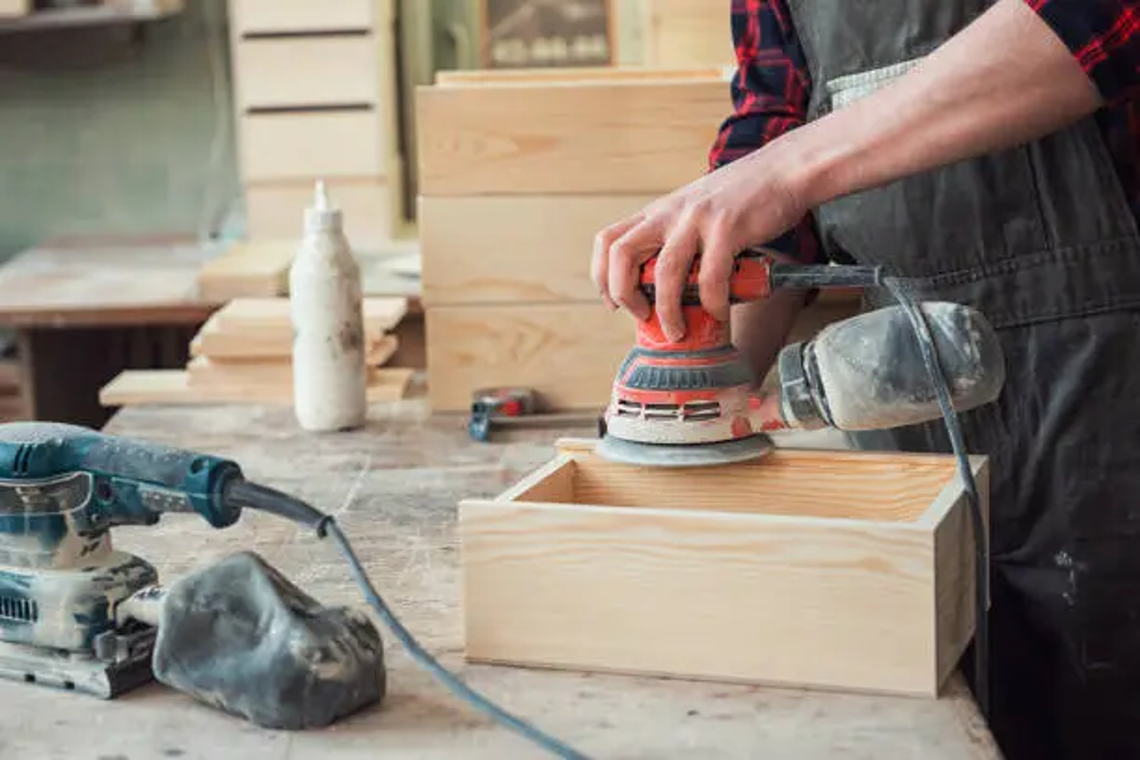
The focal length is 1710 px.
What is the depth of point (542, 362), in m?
2.412
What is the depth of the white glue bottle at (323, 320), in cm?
229.3
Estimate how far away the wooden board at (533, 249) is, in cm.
236.7
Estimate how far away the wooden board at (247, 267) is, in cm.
335.7
